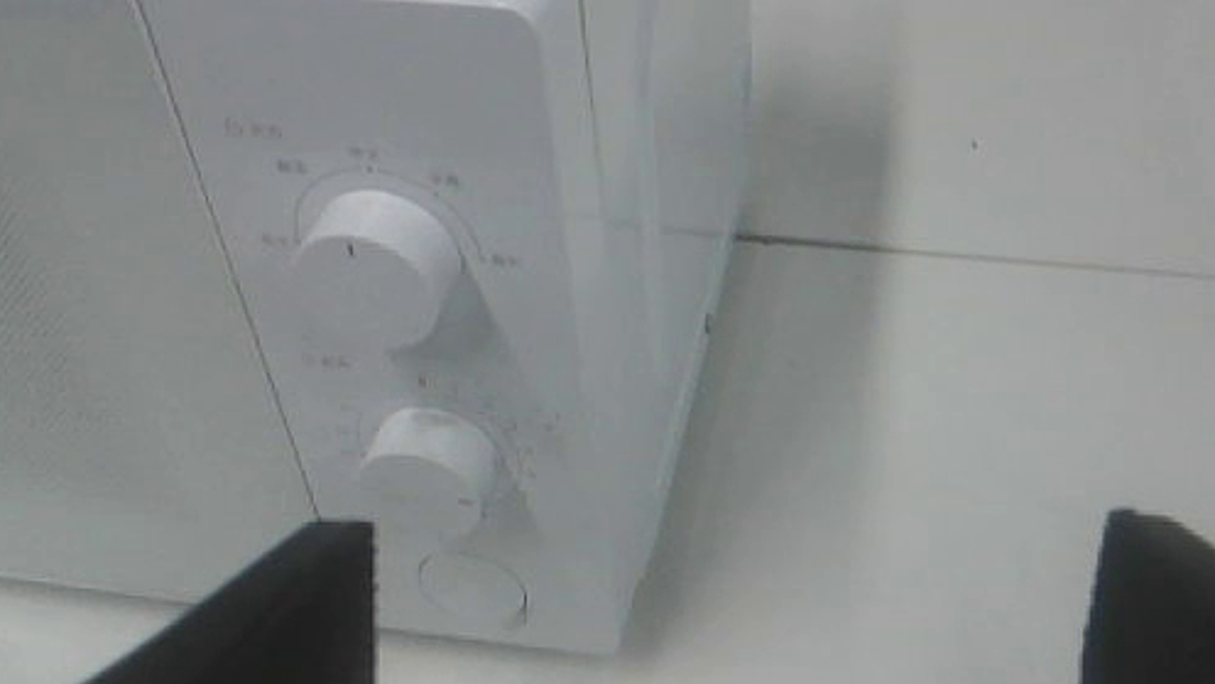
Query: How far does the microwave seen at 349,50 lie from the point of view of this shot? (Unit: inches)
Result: 11.0in.
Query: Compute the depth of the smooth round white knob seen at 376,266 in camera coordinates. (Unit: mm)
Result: 294mm.
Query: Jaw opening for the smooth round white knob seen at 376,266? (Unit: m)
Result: 0.036m.
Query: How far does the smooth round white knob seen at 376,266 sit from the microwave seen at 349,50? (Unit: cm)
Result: 5.1cm.
